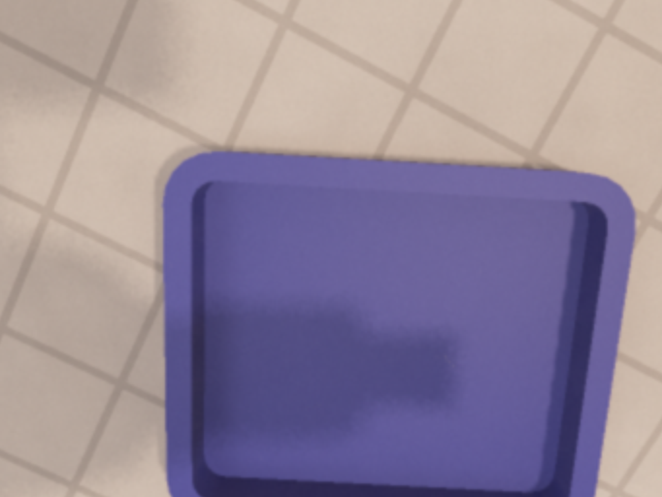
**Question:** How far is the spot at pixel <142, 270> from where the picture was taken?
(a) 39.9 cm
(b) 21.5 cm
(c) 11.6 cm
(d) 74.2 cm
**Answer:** b

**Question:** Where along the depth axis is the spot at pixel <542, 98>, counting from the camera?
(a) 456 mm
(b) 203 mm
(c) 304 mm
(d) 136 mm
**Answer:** b

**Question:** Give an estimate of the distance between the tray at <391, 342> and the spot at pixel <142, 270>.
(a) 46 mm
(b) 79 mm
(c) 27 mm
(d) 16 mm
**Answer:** b

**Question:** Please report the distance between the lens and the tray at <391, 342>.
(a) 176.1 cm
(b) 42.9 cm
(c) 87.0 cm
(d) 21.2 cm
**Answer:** d

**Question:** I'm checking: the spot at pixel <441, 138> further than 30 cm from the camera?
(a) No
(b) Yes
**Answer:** a

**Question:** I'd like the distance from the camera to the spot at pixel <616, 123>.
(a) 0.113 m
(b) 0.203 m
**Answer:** b

